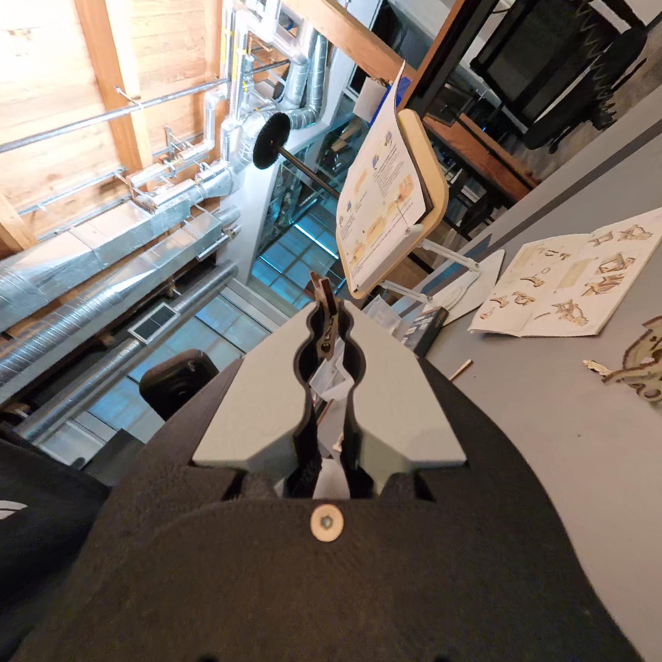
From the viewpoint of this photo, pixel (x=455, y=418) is 2.9 in away.
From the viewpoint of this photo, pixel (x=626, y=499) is 6.5 in away.
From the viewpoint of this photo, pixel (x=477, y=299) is 19.5 in away.
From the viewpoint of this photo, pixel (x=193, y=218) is 157.0 in away.
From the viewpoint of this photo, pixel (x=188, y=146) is 124.7 in away.
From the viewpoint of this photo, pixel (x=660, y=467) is 6.4 in away.
